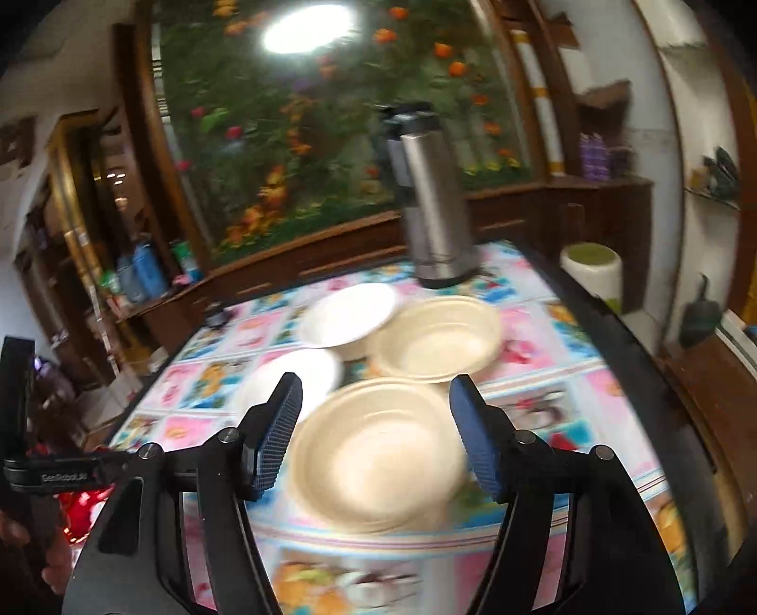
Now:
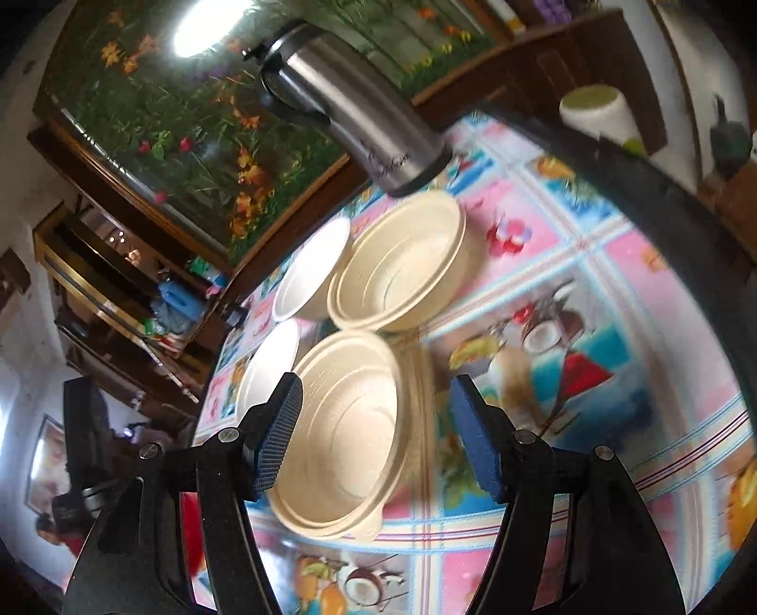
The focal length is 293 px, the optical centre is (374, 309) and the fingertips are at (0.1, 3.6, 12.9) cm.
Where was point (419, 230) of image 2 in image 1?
[458, 322]
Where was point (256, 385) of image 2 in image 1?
[255, 388]
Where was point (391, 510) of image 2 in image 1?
[404, 524]
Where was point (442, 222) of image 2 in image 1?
[475, 323]
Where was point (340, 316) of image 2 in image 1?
[389, 365]
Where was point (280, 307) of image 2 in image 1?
[310, 335]
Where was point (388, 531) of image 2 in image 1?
[398, 541]
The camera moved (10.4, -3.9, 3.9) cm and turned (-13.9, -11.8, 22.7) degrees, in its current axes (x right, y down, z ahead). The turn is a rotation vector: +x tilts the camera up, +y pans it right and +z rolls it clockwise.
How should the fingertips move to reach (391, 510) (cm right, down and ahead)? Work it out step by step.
Match in image 1: (404, 524)
Lens distortion: too large to triangulate
Depth ≈ 15.3 cm
Right of the camera ≈ 1.1 cm
Down from the camera ≈ 12.7 cm
Offset = (right, down, depth) - fingertips = (1.1, 12.7, 15.3) - (0.1, 3.6, 12.9) = (1.0, 9.1, 2.4) cm
Between the fingers? no
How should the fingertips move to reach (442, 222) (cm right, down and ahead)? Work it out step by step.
Match in image 1: (475, 323)
Lens distortion: small
Corrected for the turn = (475, 323) rotated by (13.9, 11.8, -22.7) degrees = (535, 191)
Disparity in x = 535 - 442 = 93 px
Pixels from centre = 535 - 374 = 161 px
Depth = (focal length * move right - pixels from centre * move ahead) / disparity = (293 * 10.4 - 161 * 3.9) / 93 = (3047.2 - 627.9) / 93 = 2419.3 / 93 = 26.0 cm
Right of the camera ≈ 6.3 cm
Down from the camera ≈ -8.1 cm
Offset = (right, down, depth) - fingertips = (6.3, -8.1, 26.0) - (0.1, 3.6, 12.9) = (6.2, -11.7, 13.1) cm
Between the fingers? no
